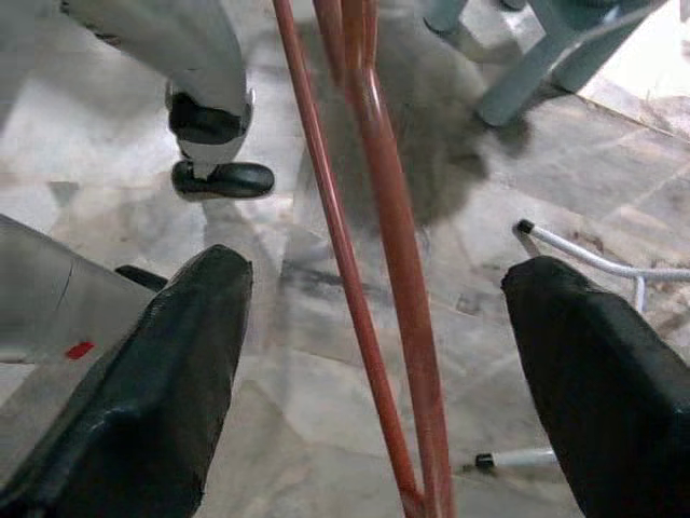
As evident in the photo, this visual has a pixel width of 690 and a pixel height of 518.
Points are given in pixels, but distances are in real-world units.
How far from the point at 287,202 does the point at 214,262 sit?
0.80m

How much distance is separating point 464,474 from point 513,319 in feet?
2.90

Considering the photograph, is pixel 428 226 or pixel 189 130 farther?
pixel 428 226

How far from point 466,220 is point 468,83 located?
331 millimetres

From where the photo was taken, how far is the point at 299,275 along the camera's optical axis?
2.809 feet

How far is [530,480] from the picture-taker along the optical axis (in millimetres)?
876

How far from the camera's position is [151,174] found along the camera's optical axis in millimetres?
847

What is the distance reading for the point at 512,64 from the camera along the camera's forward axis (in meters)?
1.05

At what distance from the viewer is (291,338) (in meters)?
0.83

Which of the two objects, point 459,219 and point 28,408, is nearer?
point 28,408

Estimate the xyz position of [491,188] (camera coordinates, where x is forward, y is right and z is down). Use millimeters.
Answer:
(979, 329, -147)

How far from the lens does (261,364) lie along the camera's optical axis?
81.7 cm

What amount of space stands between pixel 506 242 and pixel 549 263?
0.92 m

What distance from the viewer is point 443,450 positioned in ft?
0.39

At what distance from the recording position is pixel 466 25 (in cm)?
104.6

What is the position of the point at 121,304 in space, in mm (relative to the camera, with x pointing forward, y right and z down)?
(327, -166, 38)

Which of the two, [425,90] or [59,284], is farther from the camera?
[425,90]
